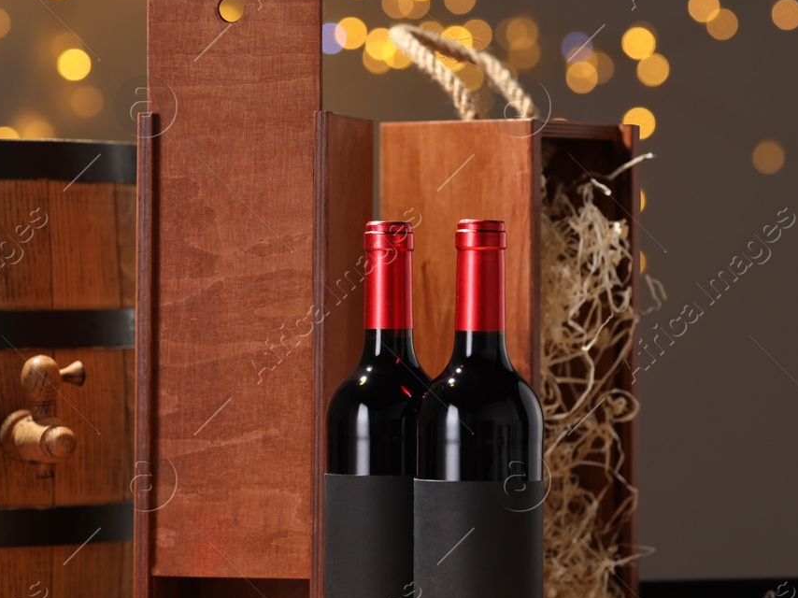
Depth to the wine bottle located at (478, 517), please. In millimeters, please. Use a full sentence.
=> In this image, the depth of the wine bottle located at (478, 517) is roughly 1355 millimeters.
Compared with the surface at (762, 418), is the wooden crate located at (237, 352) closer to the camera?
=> Yes.
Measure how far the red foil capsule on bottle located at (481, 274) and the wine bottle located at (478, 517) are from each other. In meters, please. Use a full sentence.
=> The segment joining the red foil capsule on bottle located at (481, 274) and the wine bottle located at (478, 517) has a length of 0.135 meters.
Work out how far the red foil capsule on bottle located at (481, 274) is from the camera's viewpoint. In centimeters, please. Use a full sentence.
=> The red foil capsule on bottle located at (481, 274) sits 136.6 centimeters from the camera.
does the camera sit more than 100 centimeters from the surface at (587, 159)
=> Yes.
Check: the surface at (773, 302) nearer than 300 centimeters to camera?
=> Yes.
